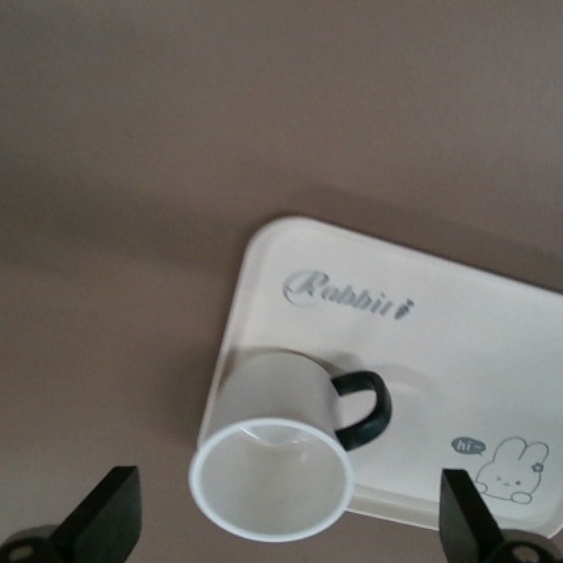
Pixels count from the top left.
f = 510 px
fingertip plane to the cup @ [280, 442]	22.4 cm
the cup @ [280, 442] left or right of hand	left
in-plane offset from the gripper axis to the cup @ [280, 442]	left 2.2 cm, down 6.6 cm
